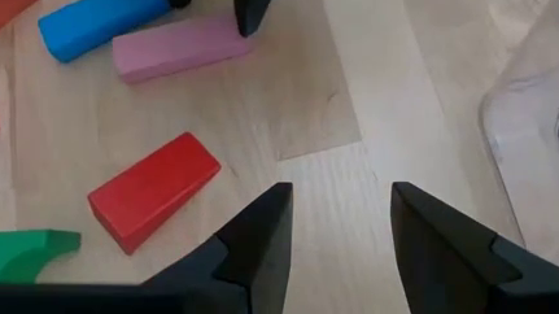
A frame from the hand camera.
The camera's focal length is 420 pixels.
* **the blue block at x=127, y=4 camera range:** 0.240 m
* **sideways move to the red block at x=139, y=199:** Left by 0.090 m
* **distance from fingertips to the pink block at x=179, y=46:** 0.162 m
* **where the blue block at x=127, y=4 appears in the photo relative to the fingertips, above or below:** Above
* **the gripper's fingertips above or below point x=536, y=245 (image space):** Above
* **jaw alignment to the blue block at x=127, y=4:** Left by 0.111 m, then up by 0.035 m
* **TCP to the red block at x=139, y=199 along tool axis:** 0.083 m
